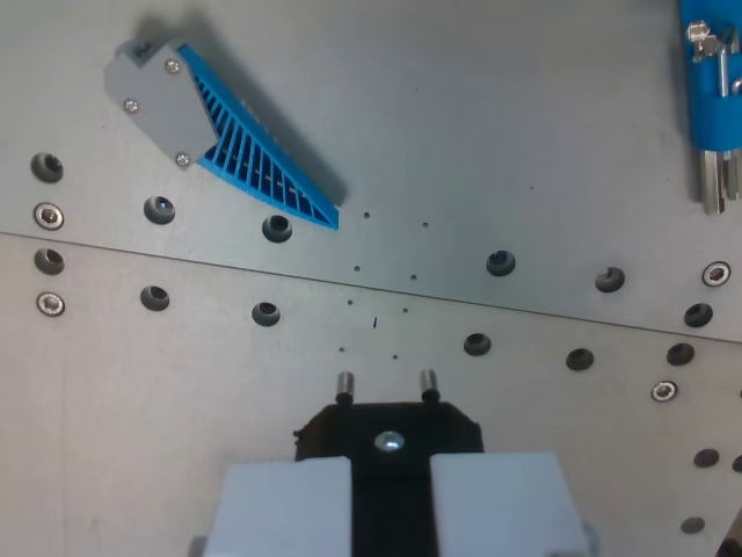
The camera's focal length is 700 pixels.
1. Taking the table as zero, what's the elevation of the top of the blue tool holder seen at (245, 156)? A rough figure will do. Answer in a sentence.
Measured up from the table, the highest point of the blue tool holder seen at (245, 156) is at 33 mm.
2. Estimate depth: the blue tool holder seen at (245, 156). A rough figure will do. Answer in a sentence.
The camera sees the blue tool holder seen at (245, 156) at a depth of 389 mm.
